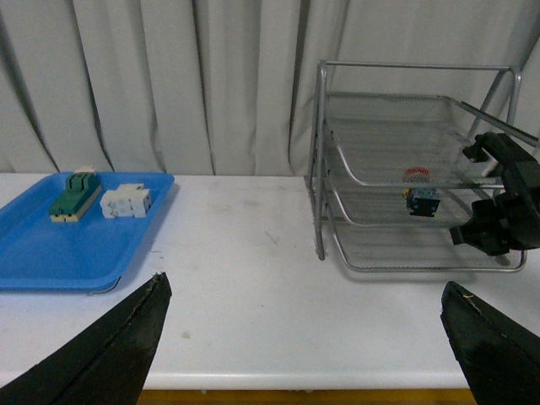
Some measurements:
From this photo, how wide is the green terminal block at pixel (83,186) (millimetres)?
57 millimetres
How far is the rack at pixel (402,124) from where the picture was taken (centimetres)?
67.7 centimetres
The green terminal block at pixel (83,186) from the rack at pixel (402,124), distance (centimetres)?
62.6 centimetres
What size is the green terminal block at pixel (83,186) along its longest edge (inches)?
4.4 inches
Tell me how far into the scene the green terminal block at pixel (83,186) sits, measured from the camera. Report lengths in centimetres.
61.4 centimetres
